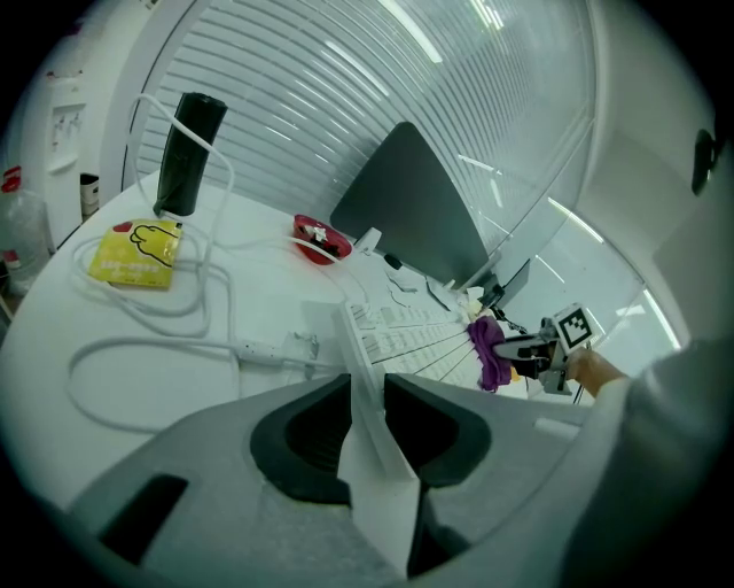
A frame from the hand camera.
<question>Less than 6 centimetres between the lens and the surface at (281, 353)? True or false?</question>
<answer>false</answer>
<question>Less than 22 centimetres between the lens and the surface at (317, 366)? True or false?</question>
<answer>true</answer>
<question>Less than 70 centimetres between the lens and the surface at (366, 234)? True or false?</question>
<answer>true</answer>
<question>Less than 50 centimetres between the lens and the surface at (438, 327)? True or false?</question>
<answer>true</answer>
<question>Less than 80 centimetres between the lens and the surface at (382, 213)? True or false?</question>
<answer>true</answer>
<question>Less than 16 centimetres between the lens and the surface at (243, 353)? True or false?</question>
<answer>true</answer>
